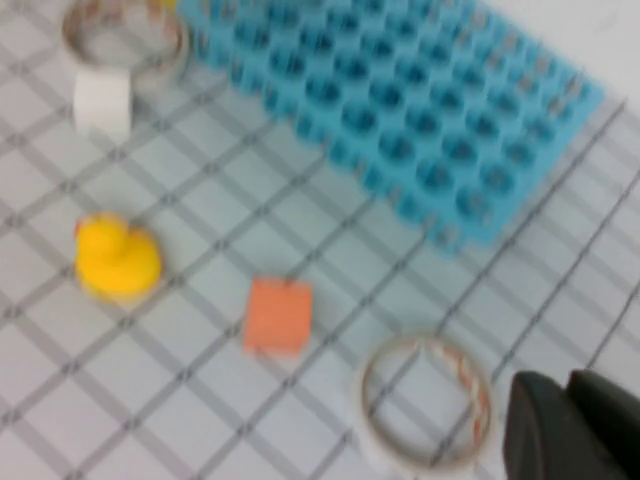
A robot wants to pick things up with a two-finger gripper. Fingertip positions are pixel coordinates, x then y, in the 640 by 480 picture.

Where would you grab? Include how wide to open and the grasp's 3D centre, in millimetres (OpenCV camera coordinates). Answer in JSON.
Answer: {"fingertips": [[58, 269], [178, 258]], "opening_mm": 69, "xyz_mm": [-116, 10, 368]}

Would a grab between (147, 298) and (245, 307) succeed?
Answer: No

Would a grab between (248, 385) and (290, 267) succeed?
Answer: Yes

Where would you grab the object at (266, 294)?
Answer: [[225, 317], [318, 329]]

